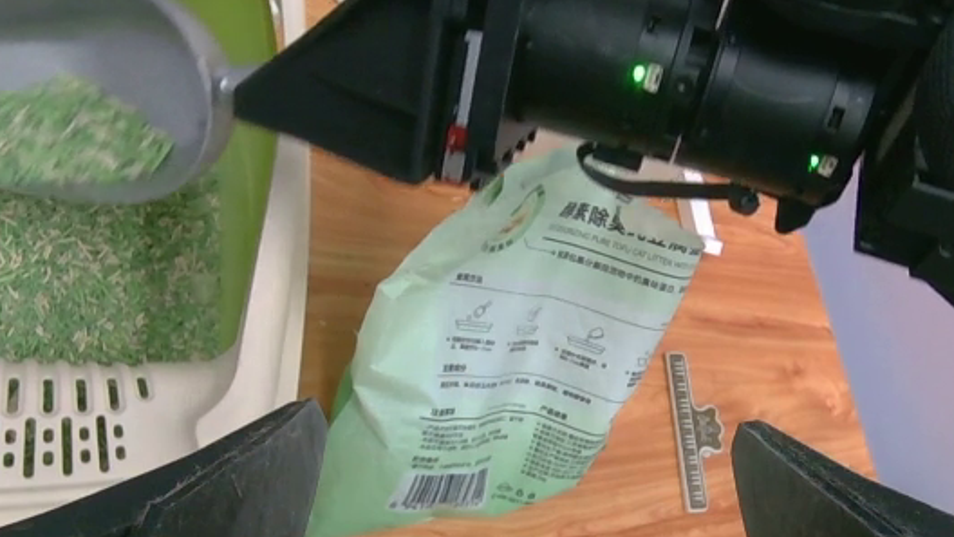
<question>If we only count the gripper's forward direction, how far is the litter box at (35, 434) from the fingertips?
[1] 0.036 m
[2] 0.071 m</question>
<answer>2</answer>
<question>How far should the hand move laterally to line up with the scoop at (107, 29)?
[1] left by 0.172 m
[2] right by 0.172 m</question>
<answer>1</answer>
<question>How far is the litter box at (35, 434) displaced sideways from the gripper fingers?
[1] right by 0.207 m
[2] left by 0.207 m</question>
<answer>2</answer>
